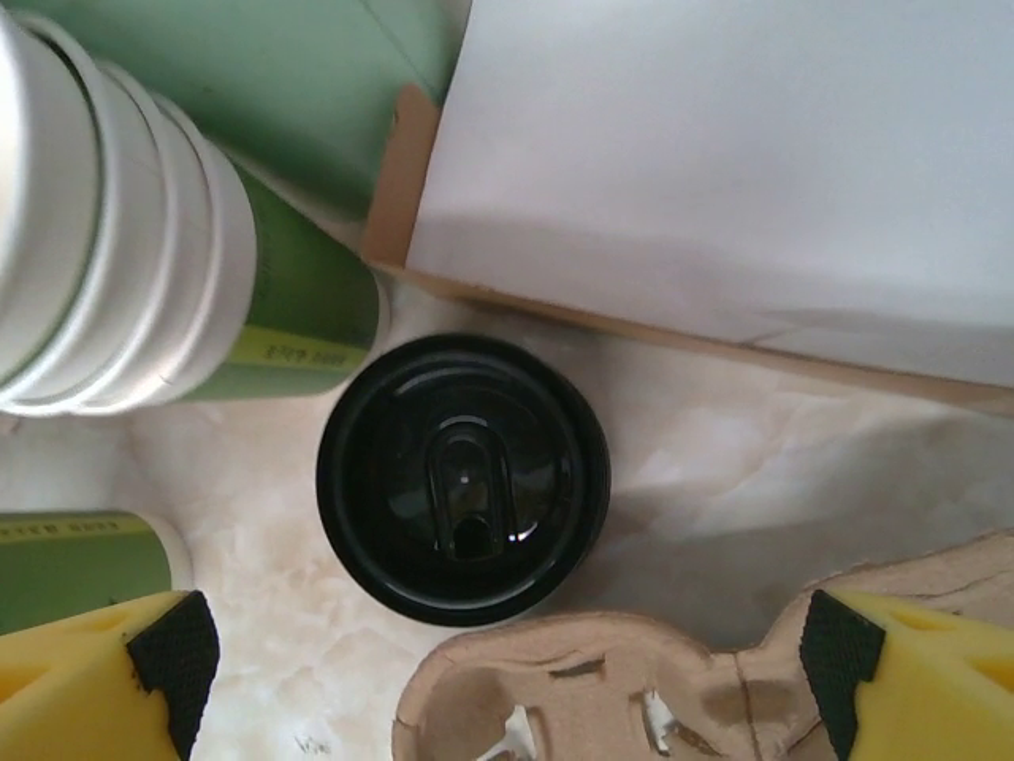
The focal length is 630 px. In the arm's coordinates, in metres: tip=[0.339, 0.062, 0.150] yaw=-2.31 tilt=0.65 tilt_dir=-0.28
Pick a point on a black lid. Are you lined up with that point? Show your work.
Black lid: at (463, 481)
Where the gripper would land if it went straight down: (633, 531)
Error right in the picture ≈ -0.051 m
Error up in the picture ≈ 0.019 m
Picture right, in the arm's axes = (cos(yaw), sin(yaw)) = (cos(-2.31), sin(-2.31)) = (-0.674, -0.739)
Picture up, in the arm's axes = (-sin(yaw), cos(yaw)) = (0.739, -0.674)
Move = error right * picture right + error up * picture up = -0.051 * (-0.674, -0.739) + 0.019 * (0.739, -0.674) = (0.048, 0.025) m
Goal = tip + move = (0.339, 0.062) + (0.048, 0.025) = (0.387, 0.087) m
Length of the move = sqrt(0.048^2 + 0.025^2) = 0.054 m
Lined up (within 0.02 m)? 0.054 >= 0.02, so no
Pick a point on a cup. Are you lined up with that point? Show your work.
Cup: at (72, 573)
Where the gripper would land if it went straight down: (633, 531)
Error right in the picture ≈ -0.191 m
Error up in the picture ≈ -0.015 m
Picture right, in the arm's axes = (cos(yaw), sin(yaw)) = (cos(-2.31), sin(-2.31)) = (-0.674, -0.739)
Picture up, in the arm's axes = (-sin(yaw), cos(yaw)) = (0.739, -0.674)
Move = error right * picture right + error up * picture up = -0.191 * (-0.674, -0.739) + (-0.015) * (0.739, -0.674) = (0.118, 0.151) m
Goal = tip + move = (0.339, 0.062) + (0.118, 0.151) = (0.457, 0.213) m
Length of the move = sqrt(0.118^2 + 0.151^2) = 0.192 m
Lined up (within 0.02 m)? 0.192 >= 0.02, so no
